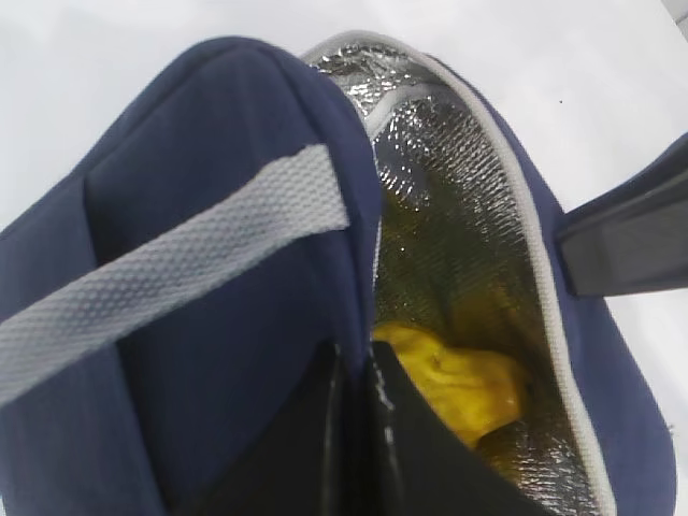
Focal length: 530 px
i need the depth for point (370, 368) Roughly 10.2 cm.
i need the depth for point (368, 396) Roughly 9.5 cm.
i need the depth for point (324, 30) Roughly 46.9 cm.
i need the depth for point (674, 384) Roughly 47.9 cm.
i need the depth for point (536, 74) Roughly 57.6 cm.
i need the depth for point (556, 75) Roughly 59.2 cm.
